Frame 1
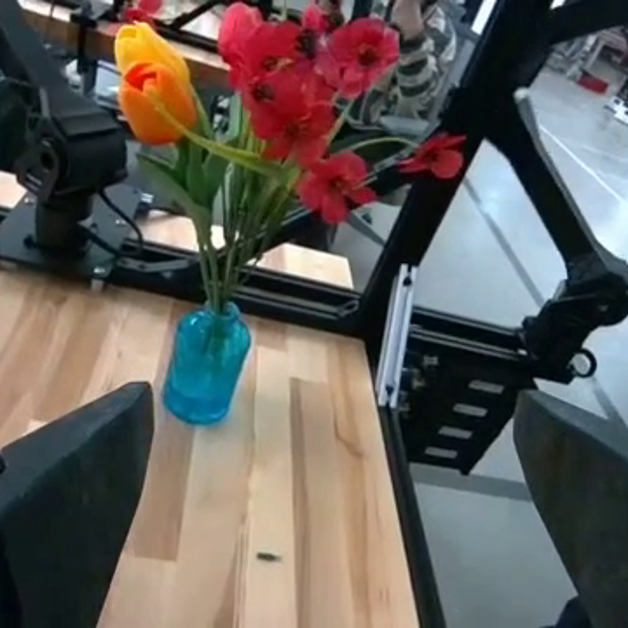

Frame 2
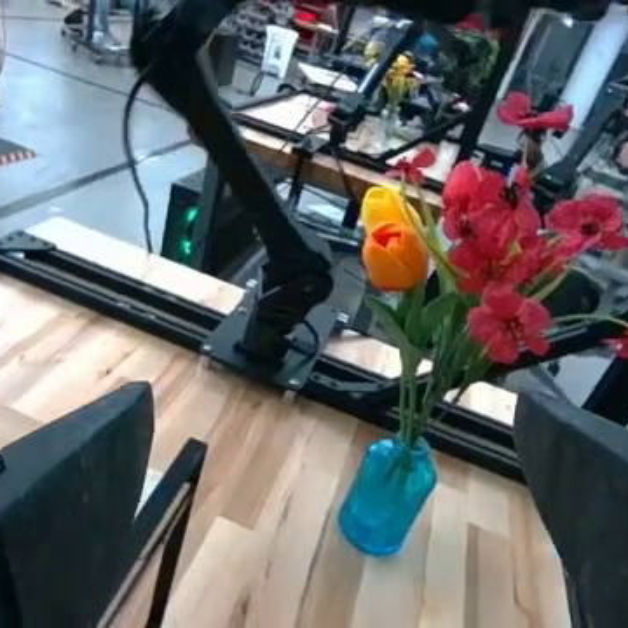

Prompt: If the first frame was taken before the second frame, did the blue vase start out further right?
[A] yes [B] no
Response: [B]

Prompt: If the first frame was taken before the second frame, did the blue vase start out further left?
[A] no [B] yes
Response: [B]

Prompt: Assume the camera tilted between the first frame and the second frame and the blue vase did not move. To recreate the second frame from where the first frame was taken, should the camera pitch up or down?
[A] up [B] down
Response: [A]

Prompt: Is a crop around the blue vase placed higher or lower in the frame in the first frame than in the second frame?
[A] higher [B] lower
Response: [A]

